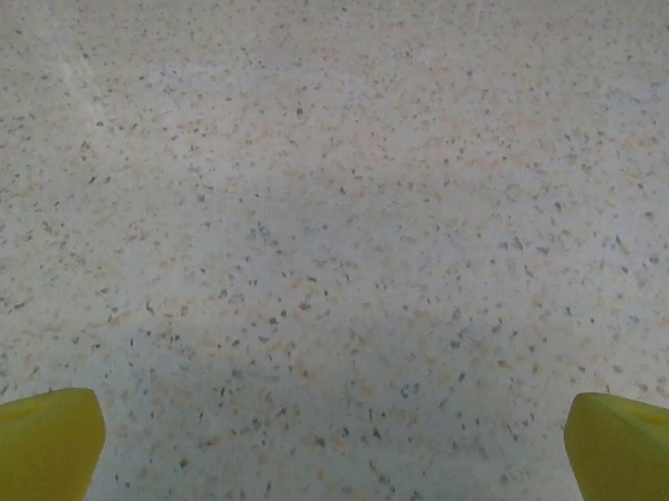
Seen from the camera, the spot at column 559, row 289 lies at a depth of 6.8 inches.
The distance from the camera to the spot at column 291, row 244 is 7.3 inches.
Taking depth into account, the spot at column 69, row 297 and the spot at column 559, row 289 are 7.1 inches apart.
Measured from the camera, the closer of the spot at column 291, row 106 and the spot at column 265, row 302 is the spot at column 265, row 302.
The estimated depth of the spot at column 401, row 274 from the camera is 7.0 inches.
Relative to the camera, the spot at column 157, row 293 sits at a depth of 6.8 inches.
